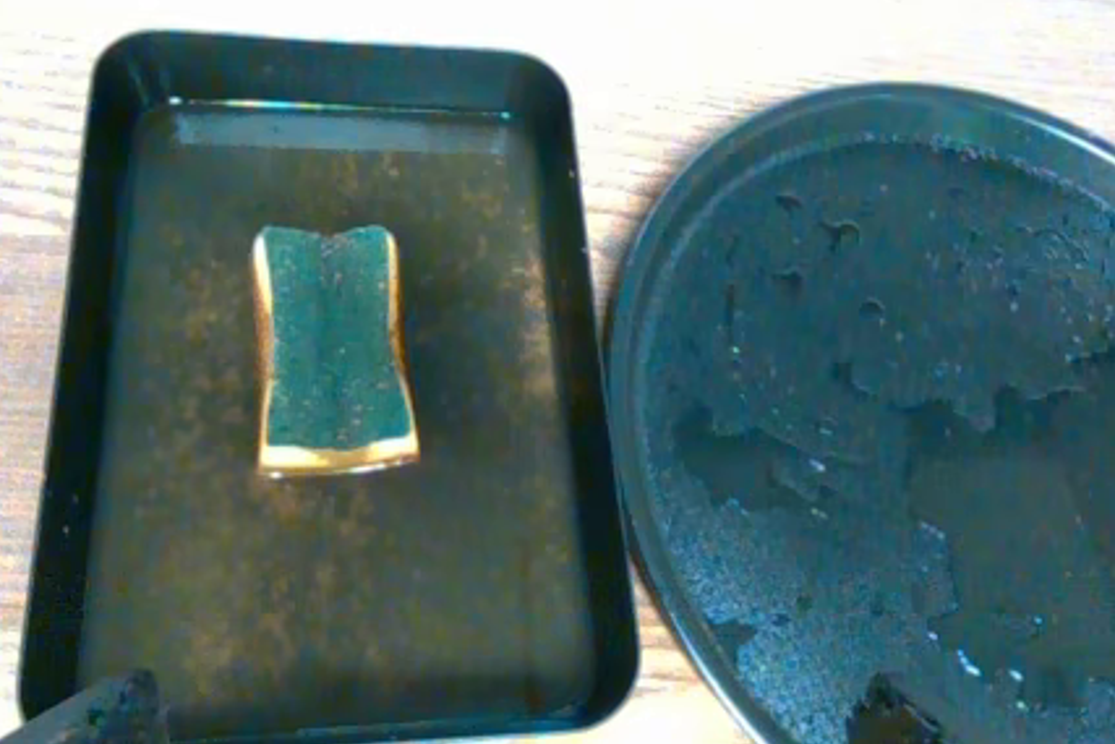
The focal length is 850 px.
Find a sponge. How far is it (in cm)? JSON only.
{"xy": [338, 424], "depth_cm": 29.7}
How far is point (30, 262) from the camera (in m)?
0.328
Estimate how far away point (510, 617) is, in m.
0.305
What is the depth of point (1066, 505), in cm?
36.3
